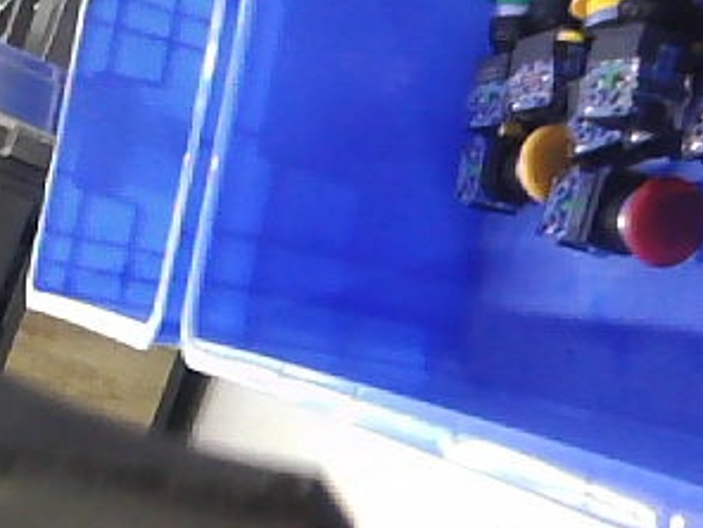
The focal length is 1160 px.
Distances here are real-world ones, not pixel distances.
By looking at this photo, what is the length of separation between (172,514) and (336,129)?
462 mm

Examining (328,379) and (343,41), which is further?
(343,41)

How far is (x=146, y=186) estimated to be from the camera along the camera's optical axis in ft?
3.27

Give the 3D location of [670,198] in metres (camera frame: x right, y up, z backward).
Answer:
(0.131, 0.026, -0.488)

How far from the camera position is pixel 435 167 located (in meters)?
0.63

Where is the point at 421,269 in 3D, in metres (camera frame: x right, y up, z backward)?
(0.038, -0.003, -0.630)

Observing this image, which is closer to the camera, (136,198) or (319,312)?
(319,312)

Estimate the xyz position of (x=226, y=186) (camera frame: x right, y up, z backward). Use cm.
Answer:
(-6.3, 3.9, -58.7)

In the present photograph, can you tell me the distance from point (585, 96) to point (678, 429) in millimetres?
146

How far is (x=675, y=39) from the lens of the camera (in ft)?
1.57

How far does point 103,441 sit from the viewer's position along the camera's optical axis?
16.4 centimetres

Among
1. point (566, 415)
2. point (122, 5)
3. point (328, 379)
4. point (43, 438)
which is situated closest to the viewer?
point (43, 438)

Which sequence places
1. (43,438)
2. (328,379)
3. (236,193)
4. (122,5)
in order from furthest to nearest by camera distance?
(122,5)
(236,193)
(328,379)
(43,438)

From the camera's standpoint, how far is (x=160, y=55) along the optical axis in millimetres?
995

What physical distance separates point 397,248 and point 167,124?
0.43 meters

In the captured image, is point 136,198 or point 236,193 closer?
point 236,193

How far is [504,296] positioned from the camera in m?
0.61

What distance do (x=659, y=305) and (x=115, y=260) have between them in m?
0.59

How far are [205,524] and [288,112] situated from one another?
45.5 centimetres

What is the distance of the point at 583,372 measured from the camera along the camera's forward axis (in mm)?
544

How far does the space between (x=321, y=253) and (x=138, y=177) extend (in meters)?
0.43

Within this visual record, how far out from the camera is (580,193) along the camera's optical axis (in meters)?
0.53

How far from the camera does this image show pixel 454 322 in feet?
2.09
